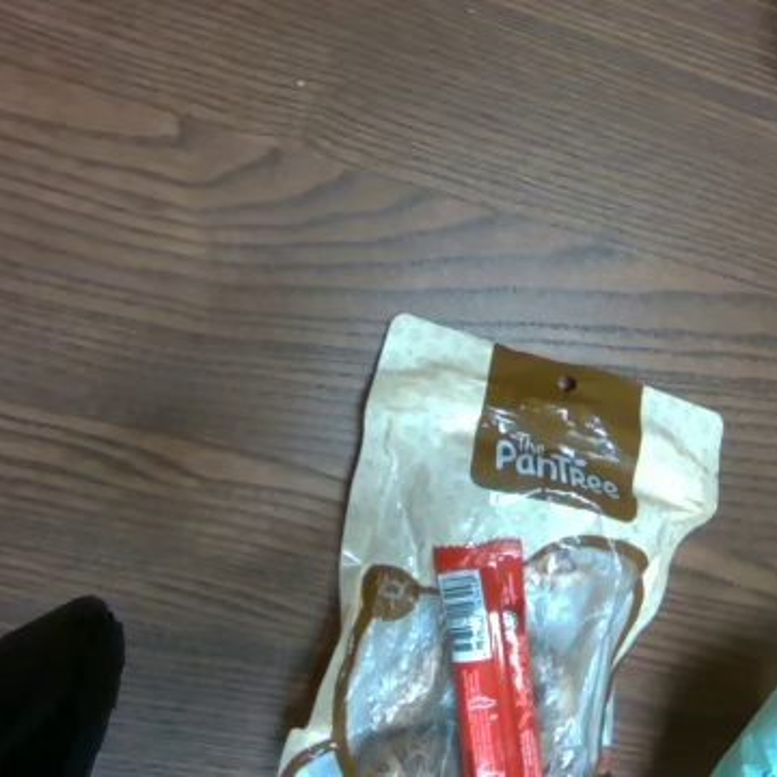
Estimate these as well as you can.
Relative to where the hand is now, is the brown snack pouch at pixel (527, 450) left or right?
Right.
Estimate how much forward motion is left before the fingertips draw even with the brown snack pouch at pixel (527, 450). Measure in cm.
16.4 cm.
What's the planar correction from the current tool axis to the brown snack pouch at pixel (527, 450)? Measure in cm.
Right 1.7 cm; down 6.9 cm.
